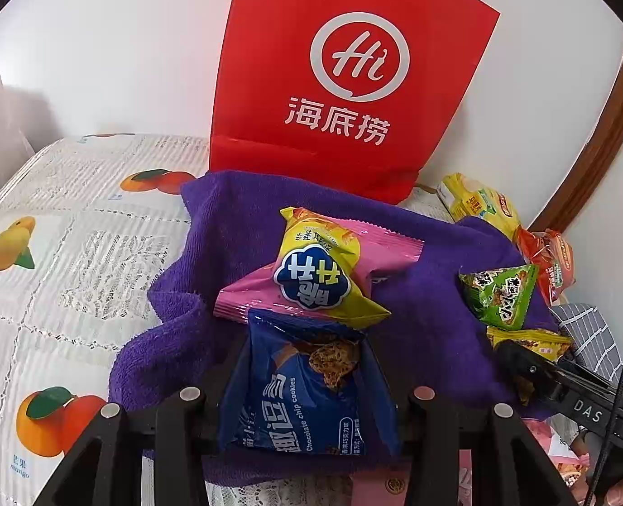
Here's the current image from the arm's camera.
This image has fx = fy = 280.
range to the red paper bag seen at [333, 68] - 19.0 cm
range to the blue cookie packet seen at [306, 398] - 10.1 cm
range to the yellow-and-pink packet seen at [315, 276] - 14.0 cm
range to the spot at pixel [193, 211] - 20.7 cm
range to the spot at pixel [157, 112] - 29.5 cm
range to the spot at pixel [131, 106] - 27.8 cm
